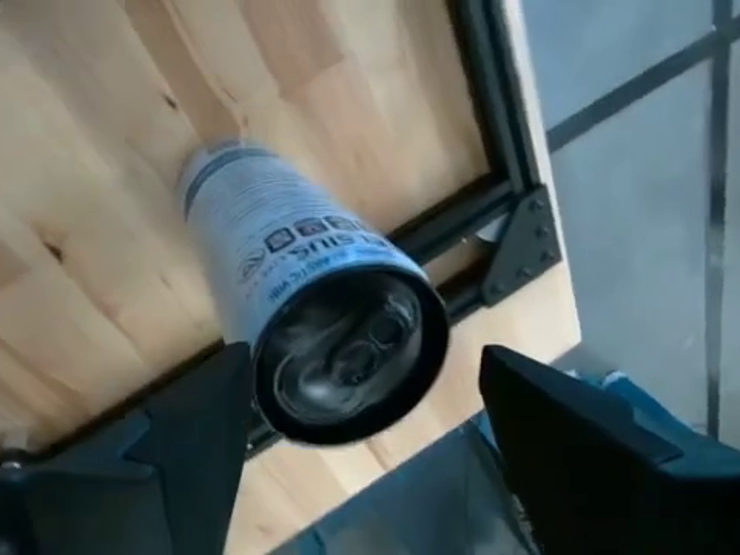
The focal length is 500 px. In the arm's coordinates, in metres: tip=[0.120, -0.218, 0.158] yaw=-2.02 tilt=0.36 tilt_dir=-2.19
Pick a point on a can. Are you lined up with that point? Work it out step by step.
Can: at (330, 306)
Where the gripper would land: (348, 325)
Gap right in the picture ≈ -0.004 m
Gap up in the picture ≈ 0.007 m
Picture right, in the arm's axes = (cos(yaw), sin(yaw)) = (cos(-2.02), sin(-2.02)) = (-0.434, -0.901)
Picture up, in the arm's axes = (-sin(yaw), cos(yaw)) = (0.901, -0.434)
Move = gap right · picture right + gap up · picture up = -0.004 · (-0.434, -0.901) + 0.007 · (0.901, -0.434) = (0.008, 0.001) m
Goal = tip + move = (0.120, -0.218) + (0.008, 0.001) = (0.128, -0.217) m
Length of the move = √(0.008² + 0.001²) = 0.008 m
Lined up (within 0.02 m)? 0.008 < 0.02, so yes
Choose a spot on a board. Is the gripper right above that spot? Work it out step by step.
Board: at (22, 117)
Where the gripper would land: (348, 325)
Gap right in the picture ≈ -0.088 m
Gap up in the picture ≈ 0.038 m
Picture right, in the arm's axes = (cos(yaw), sin(yaw)) = (cos(-2.02), sin(-2.02)) = (-0.434, -0.901)
Picture up, in the arm's axes = (-sin(yaw), cos(yaw)) = (0.901, -0.434)
Move = gap right · picture right + gap up · picture up = -0.088 · (-0.434, -0.901) + 0.038 · (0.901, -0.434) = (0.072, 0.063) m
Goal = tip + move = (0.120, -0.218) + (0.072, 0.063) = (0.192, -0.155) m
Length of the move = √(0.072² + 0.063²) = 0.096 m
Lined up (within 0.02 m)? 0.096 ≥ 0.02, so no
